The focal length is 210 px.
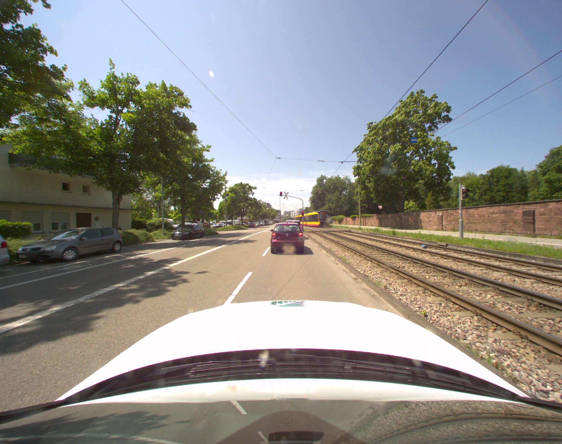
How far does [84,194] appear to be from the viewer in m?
20.6

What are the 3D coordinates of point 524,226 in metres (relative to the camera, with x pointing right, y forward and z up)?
(14.64, 12.86, -0.31)

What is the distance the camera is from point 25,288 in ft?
17.0

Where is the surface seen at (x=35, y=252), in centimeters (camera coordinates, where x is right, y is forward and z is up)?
(-1028, 865, -129)

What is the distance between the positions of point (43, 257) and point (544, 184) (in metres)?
74.2

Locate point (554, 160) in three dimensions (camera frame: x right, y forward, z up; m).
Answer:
(52.74, 41.11, 11.66)

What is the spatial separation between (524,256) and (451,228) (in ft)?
42.2

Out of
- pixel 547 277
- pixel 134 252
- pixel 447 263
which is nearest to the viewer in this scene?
pixel 547 277

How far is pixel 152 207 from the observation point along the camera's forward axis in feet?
105

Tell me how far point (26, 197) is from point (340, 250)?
23.9m

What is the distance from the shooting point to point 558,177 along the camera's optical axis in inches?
1531

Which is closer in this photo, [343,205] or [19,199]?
[19,199]

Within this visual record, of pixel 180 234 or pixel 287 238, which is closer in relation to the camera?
pixel 287 238

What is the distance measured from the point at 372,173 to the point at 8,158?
3371cm

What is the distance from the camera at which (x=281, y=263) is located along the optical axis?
7.47 m

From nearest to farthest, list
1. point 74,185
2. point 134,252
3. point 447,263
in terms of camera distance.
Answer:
point 447,263 < point 134,252 < point 74,185

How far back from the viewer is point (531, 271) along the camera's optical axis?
6056 millimetres

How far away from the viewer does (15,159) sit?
15.4 metres

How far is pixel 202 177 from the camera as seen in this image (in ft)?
82.6

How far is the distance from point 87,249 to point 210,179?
19660 mm

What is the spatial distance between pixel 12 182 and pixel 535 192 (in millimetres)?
78959

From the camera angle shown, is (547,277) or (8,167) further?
(8,167)

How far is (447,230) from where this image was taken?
19281 millimetres
